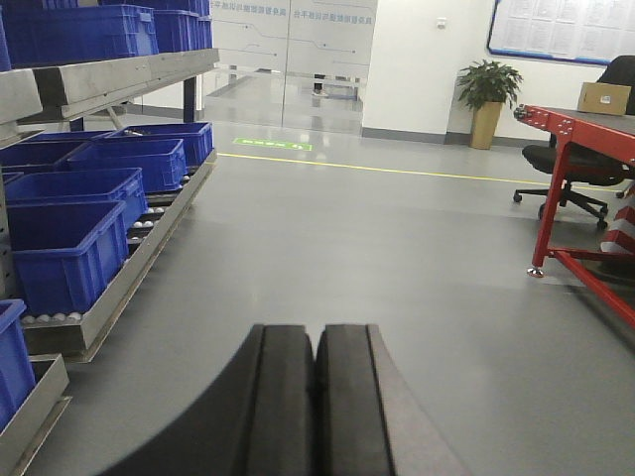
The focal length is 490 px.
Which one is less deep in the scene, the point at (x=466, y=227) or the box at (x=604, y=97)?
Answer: I'd say the box at (x=604, y=97).
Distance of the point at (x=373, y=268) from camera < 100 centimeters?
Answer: no
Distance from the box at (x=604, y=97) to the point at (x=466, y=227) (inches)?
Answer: Just about 39.5 inches.
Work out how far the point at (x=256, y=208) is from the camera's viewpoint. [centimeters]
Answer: Around 302.2 centimeters.
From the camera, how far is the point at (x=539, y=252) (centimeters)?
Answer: About 244.0 centimeters.
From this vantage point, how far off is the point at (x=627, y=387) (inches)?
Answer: About 65.8 inches.
